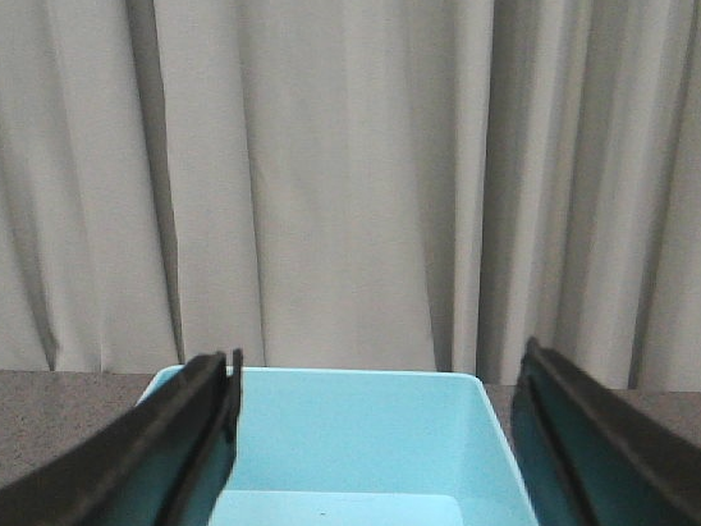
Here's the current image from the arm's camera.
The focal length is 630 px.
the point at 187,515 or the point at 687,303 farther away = point at 687,303
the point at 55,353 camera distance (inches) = 27.9
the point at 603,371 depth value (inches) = 27.7
